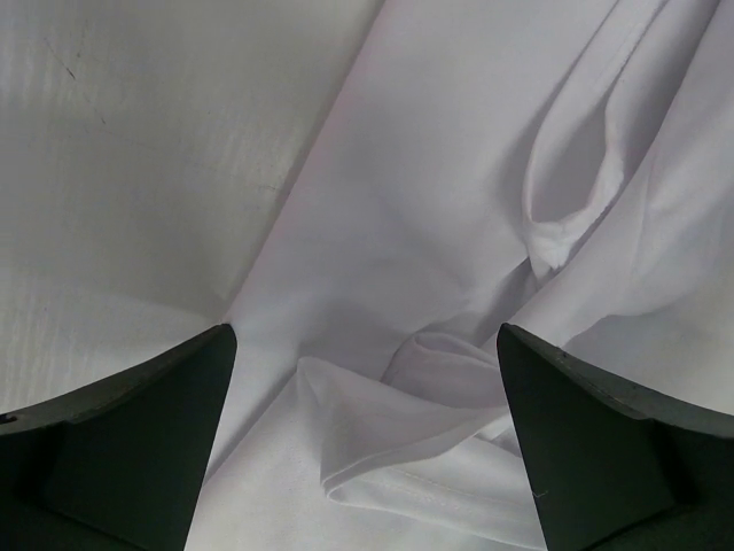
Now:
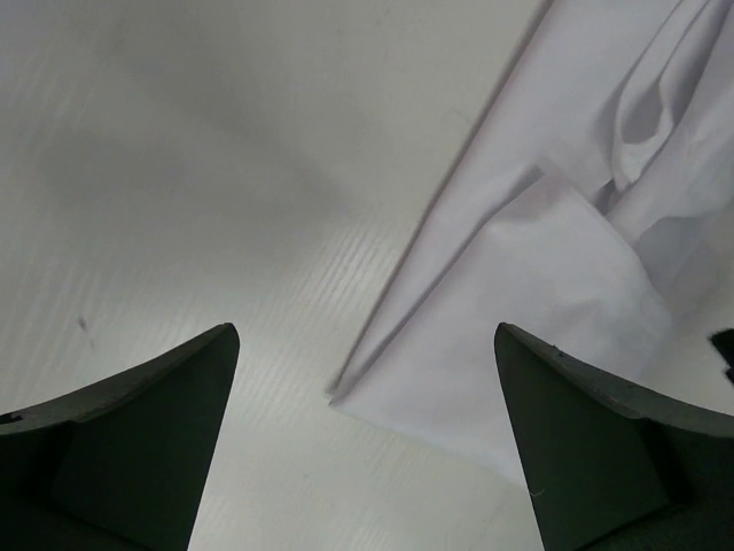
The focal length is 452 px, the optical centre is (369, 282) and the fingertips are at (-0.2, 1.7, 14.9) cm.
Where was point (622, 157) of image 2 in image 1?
[535, 239]
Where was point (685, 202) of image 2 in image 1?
[636, 297]
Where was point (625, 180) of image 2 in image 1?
[545, 265]
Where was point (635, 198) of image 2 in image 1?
[559, 292]
